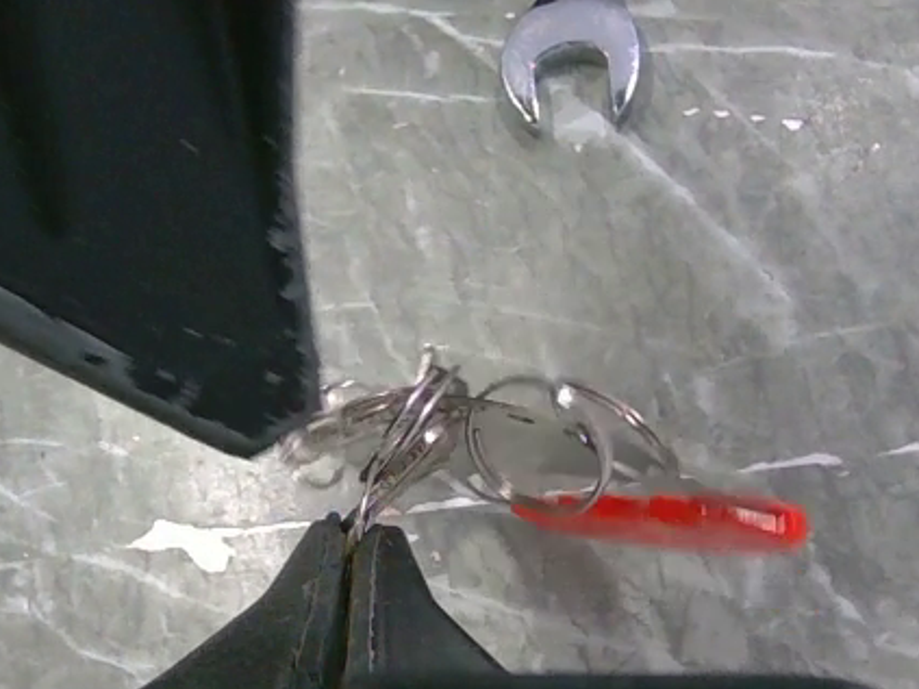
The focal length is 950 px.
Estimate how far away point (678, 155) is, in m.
0.287
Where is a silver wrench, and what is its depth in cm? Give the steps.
Pixel: (574, 27)
Edges: (518, 23), (633, 23)
Apparent size = 633 − 518 = 115 px
Physical size ≈ 3.5 cm
Depth = focal length × physical size / apparent size = 950 × 3.5 / 115 = 28.9 cm
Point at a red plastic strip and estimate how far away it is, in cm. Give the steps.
Pixel: (715, 522)
Edges: (517, 515), (806, 526)
Apparent size = √((806 − 517)² + (526 − 515)²) = 289 px
Physical size ≈ 8.0 cm
Depth = focal length × physical size / apparent size = 950 × 8.0 / 289 = 26.3 cm
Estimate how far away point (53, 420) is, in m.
0.316
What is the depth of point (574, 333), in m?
0.284
